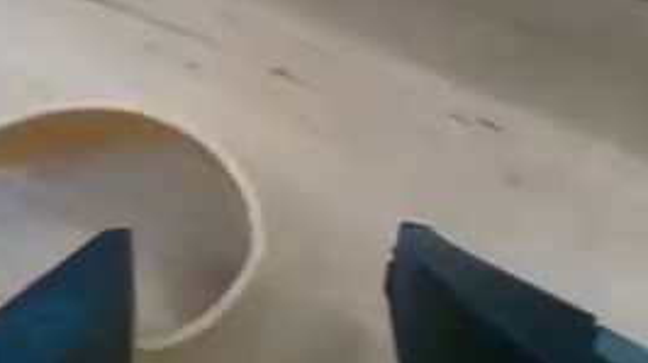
Which is the closer of the two, point <383, 30> or point <93, 244>?
point <93, 244>
Distance, point <383, 30> to point <349, 88>? [cm] Just the number.
1.2
In this photo, does point <286, 166> lie less than 20 centimetres from the point the shot was taken from? True or false?
True.
How much distance separates the camera from point <349, 88>? [cm] Just the number.
13.0
depth from camera for point <515, 64>
[cm] Just the number.
13.2
From where this photo was taken, how far away is point <486, 147>? [cm] Just the number.
12.9
